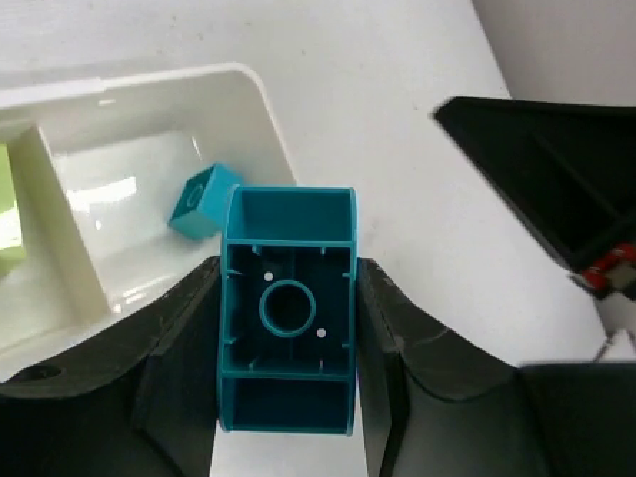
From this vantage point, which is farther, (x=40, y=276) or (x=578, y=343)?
(x=578, y=343)

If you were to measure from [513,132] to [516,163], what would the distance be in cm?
1.2

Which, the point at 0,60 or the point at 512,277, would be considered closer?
the point at 0,60

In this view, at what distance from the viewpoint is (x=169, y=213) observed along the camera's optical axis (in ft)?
0.975

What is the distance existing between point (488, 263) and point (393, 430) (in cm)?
42.3

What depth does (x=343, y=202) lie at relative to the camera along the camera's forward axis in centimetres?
14.5

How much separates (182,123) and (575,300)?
0.455 m

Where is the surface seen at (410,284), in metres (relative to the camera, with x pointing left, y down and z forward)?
(-0.068, 0.034, 0.414)

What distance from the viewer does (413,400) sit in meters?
0.070

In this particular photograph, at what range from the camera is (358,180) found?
40.0cm

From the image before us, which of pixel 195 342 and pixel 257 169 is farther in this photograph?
pixel 257 169

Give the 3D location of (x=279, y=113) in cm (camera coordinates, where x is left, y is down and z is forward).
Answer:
(2.5, -8.2, 36.4)

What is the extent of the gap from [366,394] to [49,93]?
16.5 cm

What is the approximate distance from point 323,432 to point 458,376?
69mm

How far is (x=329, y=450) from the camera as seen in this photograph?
0.336m

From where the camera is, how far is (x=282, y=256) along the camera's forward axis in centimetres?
13.8

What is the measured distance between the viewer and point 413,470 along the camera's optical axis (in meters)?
0.071

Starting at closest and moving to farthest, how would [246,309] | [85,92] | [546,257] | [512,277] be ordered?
[246,309] < [85,92] < [512,277] < [546,257]

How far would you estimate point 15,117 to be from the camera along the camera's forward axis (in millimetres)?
208

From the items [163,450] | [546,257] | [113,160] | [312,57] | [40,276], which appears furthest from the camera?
[546,257]

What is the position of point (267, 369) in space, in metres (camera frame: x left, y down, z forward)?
(0.011, 0.030, 0.130)

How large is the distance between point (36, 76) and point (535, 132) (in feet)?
0.757

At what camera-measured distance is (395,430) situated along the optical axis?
0.085 meters
